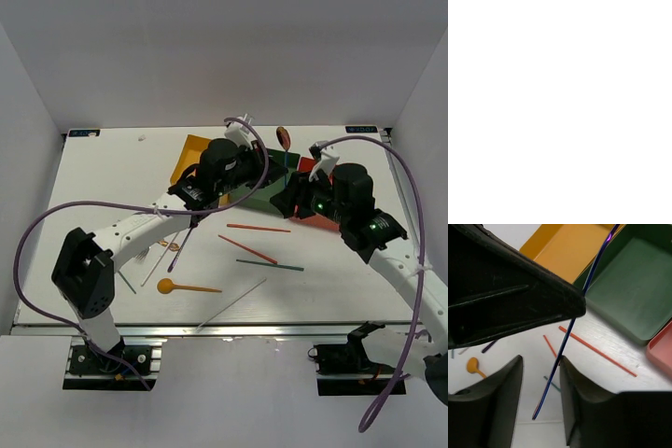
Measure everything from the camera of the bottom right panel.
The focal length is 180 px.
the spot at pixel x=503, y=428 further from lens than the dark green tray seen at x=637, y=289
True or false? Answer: false
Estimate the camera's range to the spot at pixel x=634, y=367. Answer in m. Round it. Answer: 0.35 m
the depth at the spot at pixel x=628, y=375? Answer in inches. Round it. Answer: 14 in
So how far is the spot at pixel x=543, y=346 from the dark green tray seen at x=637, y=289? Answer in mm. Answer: 237 mm
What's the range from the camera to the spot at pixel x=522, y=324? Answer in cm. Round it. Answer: 11 cm
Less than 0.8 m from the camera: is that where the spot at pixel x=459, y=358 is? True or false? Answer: true
